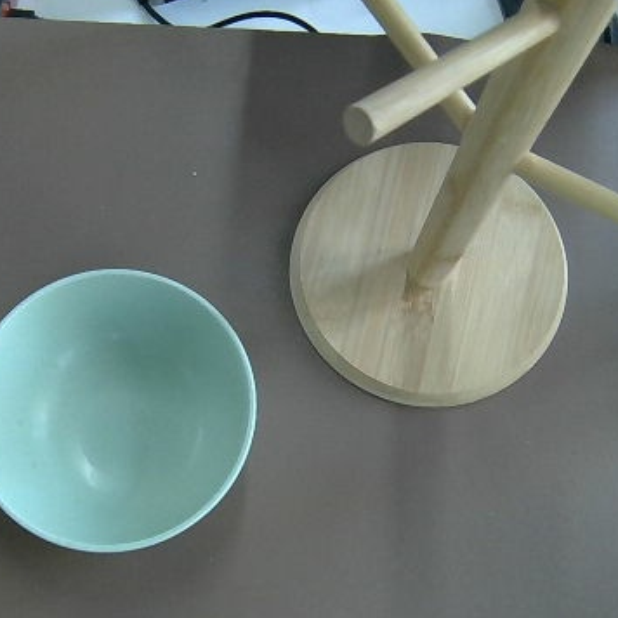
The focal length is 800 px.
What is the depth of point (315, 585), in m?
0.41
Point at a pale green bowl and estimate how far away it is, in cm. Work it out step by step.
Position in the image: (110, 396)
Edges: (111, 269), (111, 551)
Span in the image = 551 - 269 = 282 px
Actual span ≈ 13.3 cm
Distance from the camera = focal length × actual span / span in the image = 800 × 13.3 / 282 = 37.7 cm
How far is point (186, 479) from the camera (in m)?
0.40
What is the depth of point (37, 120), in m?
0.47
